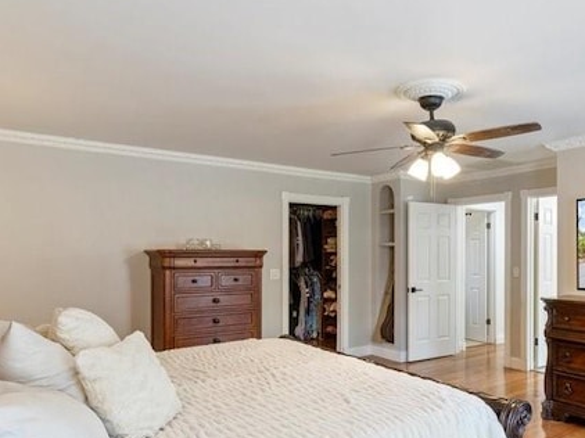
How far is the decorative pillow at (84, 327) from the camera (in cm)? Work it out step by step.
Opposite edges: (57, 309), (109, 346)
True size ≈ 23.2 cm
Size in the image = sqrt((109 - 57)^2 + (346 - 309)^2) = 64 px
Focal length ≈ 480 px
Distance = focal length * true size / size in the image = 480 * 23.2 / 64 = 174.0 cm
